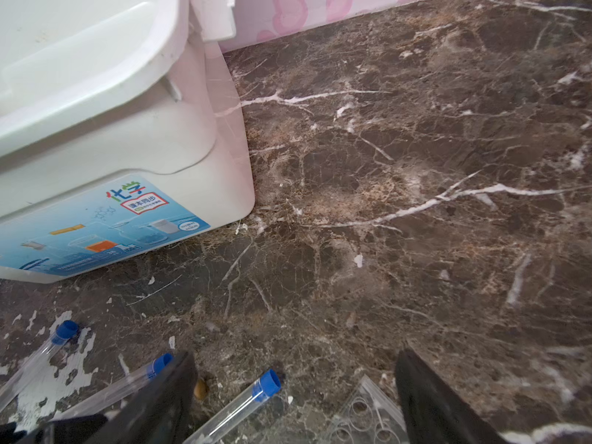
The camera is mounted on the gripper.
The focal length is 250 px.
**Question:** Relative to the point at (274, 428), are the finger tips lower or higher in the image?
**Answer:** higher

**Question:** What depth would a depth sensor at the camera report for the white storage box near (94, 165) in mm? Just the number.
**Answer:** 149

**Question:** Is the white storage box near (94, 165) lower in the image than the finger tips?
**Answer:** no

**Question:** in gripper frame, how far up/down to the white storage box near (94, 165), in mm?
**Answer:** up: 49

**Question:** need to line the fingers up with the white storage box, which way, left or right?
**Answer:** left

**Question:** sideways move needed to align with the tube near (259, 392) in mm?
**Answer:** left: 24

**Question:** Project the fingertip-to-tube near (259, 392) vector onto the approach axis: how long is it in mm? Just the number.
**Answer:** 53

